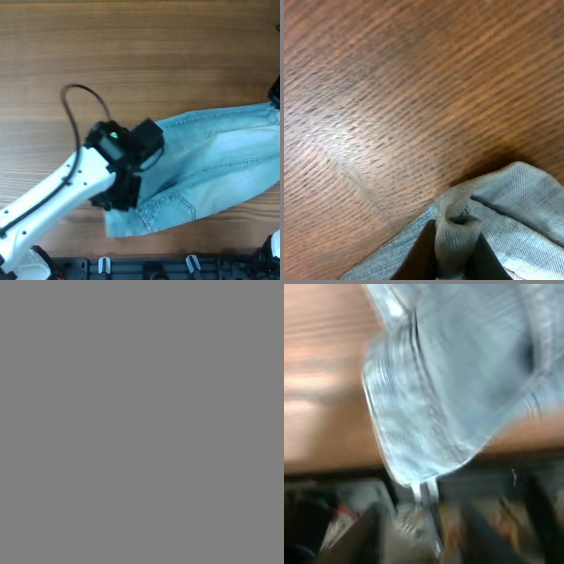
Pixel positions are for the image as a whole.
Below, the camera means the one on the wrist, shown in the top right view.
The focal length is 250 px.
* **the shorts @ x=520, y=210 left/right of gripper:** Right.
